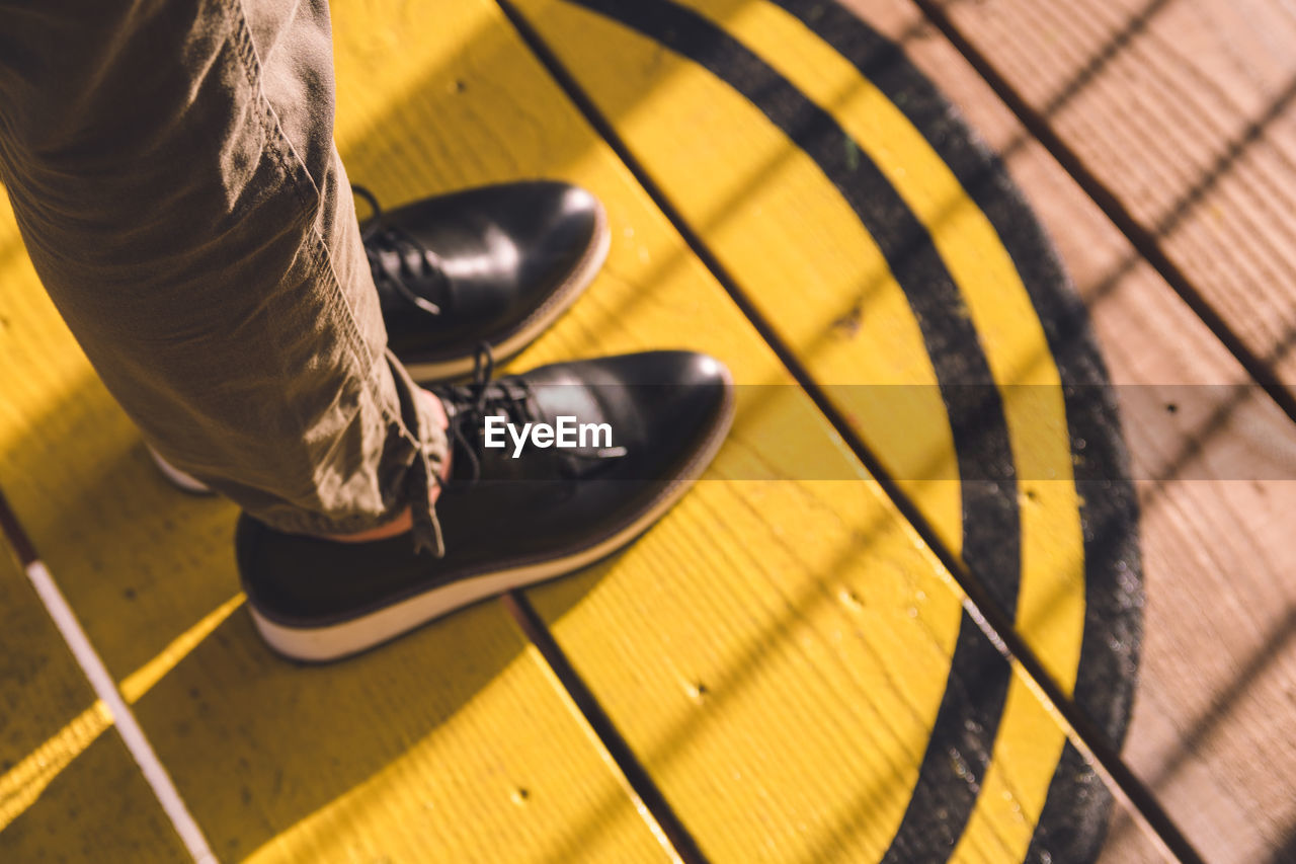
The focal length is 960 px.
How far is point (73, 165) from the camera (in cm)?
24.7
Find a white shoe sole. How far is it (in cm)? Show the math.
Position in the image: (477, 586)
Opposite edges: (287, 656), (730, 423)
Span in the image = sqrt((730 - 287)**2 + (656 - 423)**2) = 501 px
True span ~ 27.1 cm
Depth = focal length * true span / span in the image = 960 * 27.1 / 501 = 51.9 cm
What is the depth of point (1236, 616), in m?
0.55
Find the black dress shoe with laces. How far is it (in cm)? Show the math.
Position in the image: (503, 499)
Opposite edges: (258, 628), (729, 379)
Span in the image = sqrt((729 - 258)**2 + (628 - 379)**2) = 533 px
True span ~ 28.4 cm
Depth = focal length * true span / span in the image = 960 * 28.4 / 533 = 51.2 cm
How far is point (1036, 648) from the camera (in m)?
0.54
